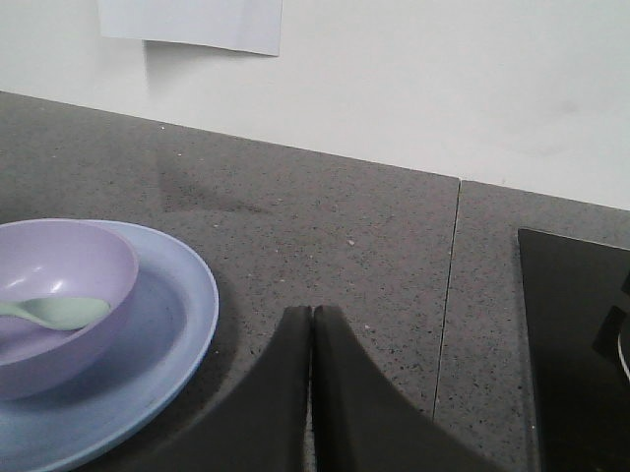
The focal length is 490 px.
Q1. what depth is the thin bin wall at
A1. I can't spot any thin bin wall.

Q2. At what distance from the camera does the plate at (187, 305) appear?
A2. 34.1cm

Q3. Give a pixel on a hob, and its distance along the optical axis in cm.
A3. (580, 363), 34.2cm

